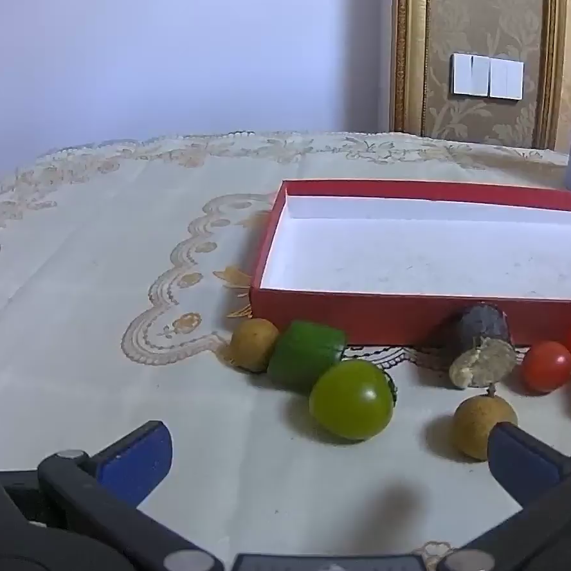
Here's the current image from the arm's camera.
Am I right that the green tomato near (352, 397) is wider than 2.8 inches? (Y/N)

N.

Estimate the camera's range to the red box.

From the viewpoint of this photo, the red box is 13.5 inches away.

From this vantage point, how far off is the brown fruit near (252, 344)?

The brown fruit near (252, 344) sits 9.1 inches from the camera.

